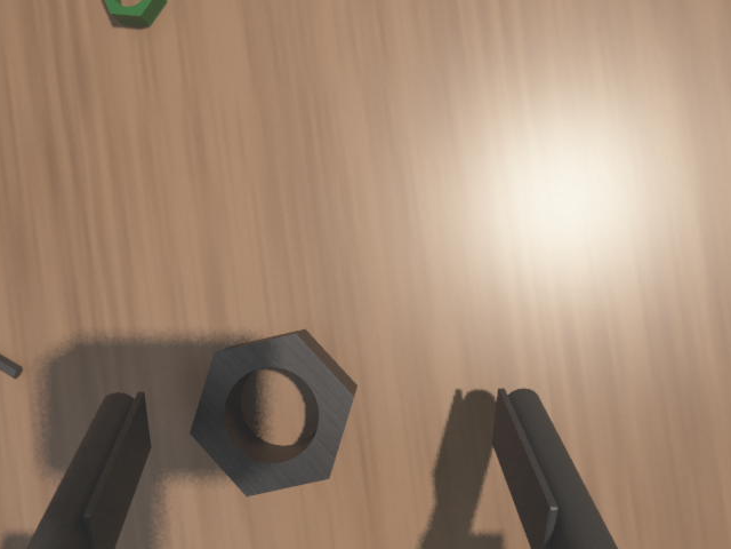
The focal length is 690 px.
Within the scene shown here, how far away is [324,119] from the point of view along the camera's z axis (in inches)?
6.55

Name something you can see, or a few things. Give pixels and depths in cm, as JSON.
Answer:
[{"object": "nut", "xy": [252, 452], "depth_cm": 15.3}]

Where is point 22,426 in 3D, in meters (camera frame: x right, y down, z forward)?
(-0.085, 0.037, 0.167)

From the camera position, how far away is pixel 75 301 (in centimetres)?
16.8

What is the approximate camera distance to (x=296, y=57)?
16.7 centimetres

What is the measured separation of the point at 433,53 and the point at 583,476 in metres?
0.11

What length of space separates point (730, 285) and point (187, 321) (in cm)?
12.9

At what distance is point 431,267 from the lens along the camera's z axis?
0.541 ft

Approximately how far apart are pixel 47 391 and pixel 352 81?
4.20 inches

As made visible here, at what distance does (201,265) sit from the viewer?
16.7 centimetres

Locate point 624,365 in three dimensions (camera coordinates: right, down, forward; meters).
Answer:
(0.061, 0.021, 0.163)

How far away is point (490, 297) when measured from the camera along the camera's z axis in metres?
0.16

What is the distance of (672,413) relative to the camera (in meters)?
0.16

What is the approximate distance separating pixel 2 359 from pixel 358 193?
9.6 centimetres

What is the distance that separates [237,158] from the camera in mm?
167
